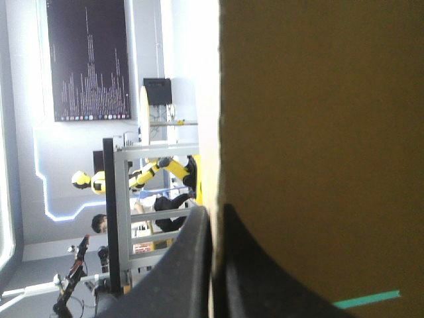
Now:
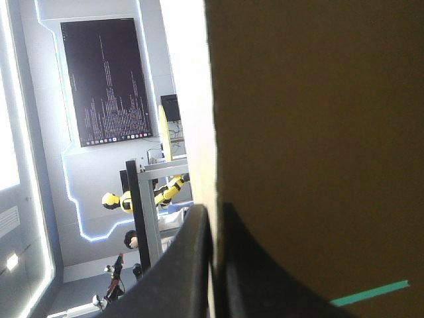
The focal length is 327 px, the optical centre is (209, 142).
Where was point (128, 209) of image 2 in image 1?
[99, 190]
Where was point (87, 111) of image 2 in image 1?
[64, 85]
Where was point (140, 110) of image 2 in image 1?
[121, 90]
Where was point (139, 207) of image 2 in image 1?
[112, 188]
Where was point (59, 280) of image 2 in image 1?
[18, 258]
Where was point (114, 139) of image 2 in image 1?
[91, 117]
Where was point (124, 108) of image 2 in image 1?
[104, 86]
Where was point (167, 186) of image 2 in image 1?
[142, 171]
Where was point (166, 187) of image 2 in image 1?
[140, 172]
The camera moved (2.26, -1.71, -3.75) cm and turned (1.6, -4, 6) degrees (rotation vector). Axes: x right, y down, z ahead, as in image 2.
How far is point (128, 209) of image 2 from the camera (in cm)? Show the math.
In image 1: (99, 190)
Lens distortion: small
With the camera's turn undone = (99, 190) rotated by (-1.6, 4, -6) degrees = (129, 208)
Parallax in x = 129 − 128 = 1 px, too small to triangulate
Estimated depth ≈ 329.8 cm
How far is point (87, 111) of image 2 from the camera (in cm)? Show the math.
In image 1: (64, 85)
Lens distortion: small
With the camera's turn undone = (64, 85) rotated by (-1.6, 4, -6) degrees = (87, 110)
Parallax in y = 110 − 111 = -1 px, too small to triangulate
Estimated depth ≈ 547.5 cm
